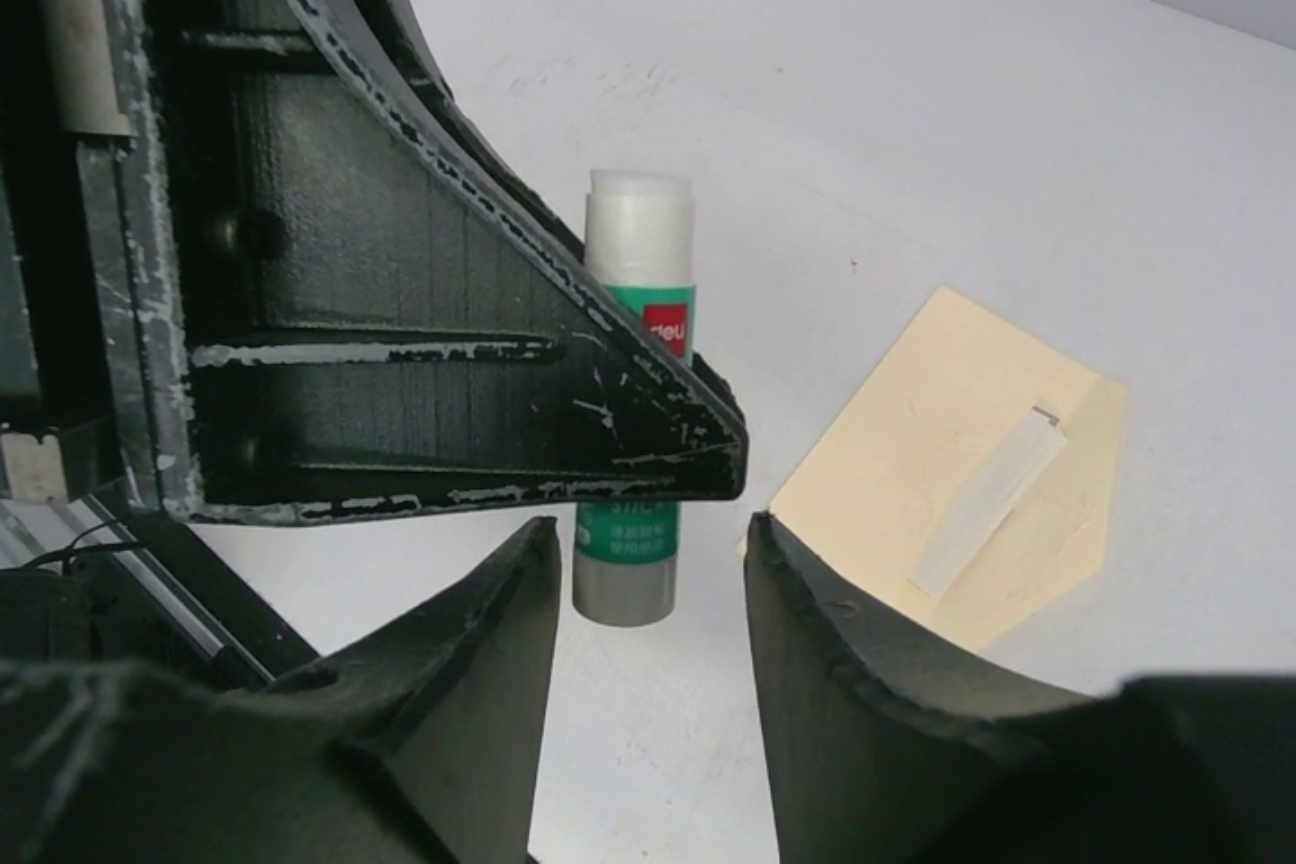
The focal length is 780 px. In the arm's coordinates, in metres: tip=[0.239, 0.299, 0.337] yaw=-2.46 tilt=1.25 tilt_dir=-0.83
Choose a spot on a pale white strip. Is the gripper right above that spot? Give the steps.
Pale white strip: pixel (989, 504)
Spot straight below the gripper: (651, 531)
Offset right in the image ≈ 0.142 m
Offset up in the image ≈ 0.088 m
Image right, in the arm's axes = (cos(yaw), sin(yaw)) = (cos(-2.46), sin(-2.46)) = (-0.777, -0.630)
Image up, in the arm's axes = (-sin(yaw), cos(yaw)) = (0.630, -0.777)
Move = offset right * image right + offset up * image up = 0.142 * (-0.777, -0.630) + 0.088 * (0.630, -0.777) = (-0.055, -0.158) m
Goal = tip + move = (0.239, 0.299) + (-0.055, -0.158) = (0.184, 0.141) m
Distance to move = sqrt((-0.055)^2 + (-0.158)^2) = 0.167 m
Lined up (within 0.02 m)? 0.167 >= 0.02, so no
